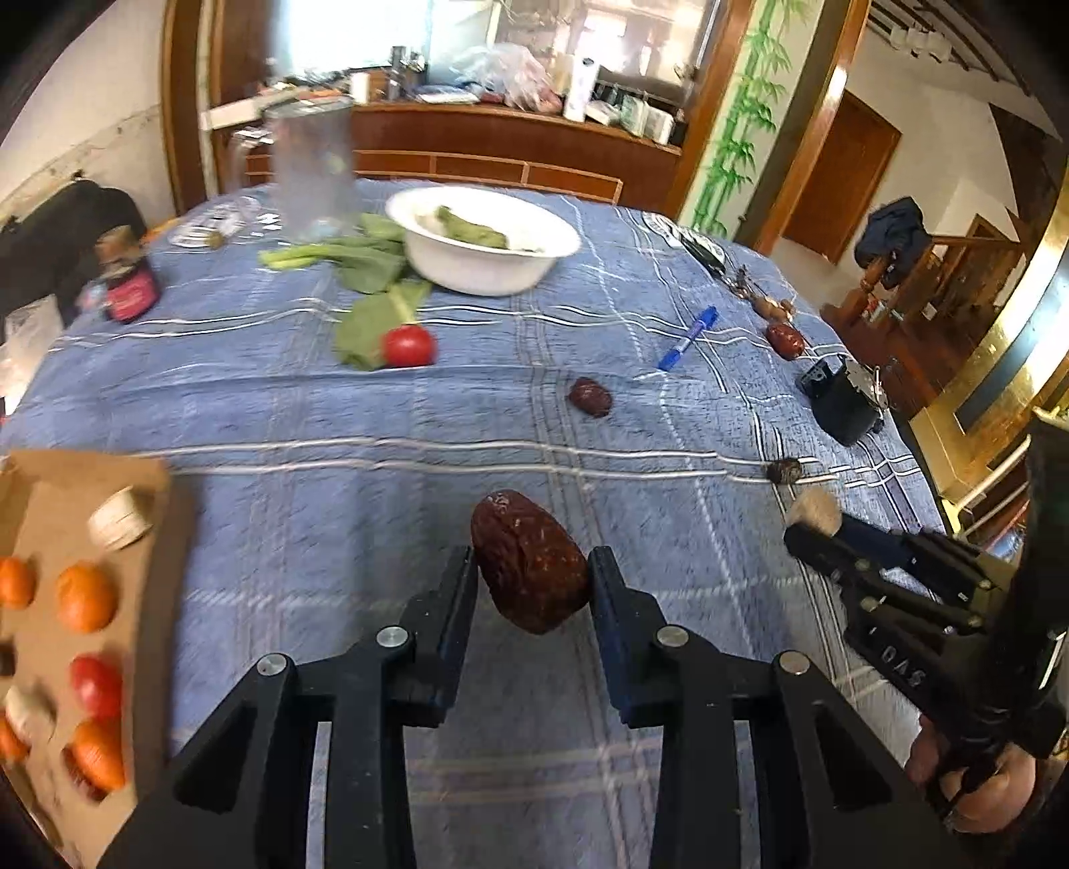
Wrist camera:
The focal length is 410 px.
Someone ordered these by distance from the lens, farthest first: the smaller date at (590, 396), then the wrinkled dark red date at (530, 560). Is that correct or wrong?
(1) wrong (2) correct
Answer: 2
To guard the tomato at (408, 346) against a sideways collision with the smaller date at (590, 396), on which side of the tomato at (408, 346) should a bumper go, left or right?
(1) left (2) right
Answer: 2
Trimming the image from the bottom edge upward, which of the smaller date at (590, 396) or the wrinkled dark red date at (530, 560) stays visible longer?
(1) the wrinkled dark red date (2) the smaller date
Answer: 2
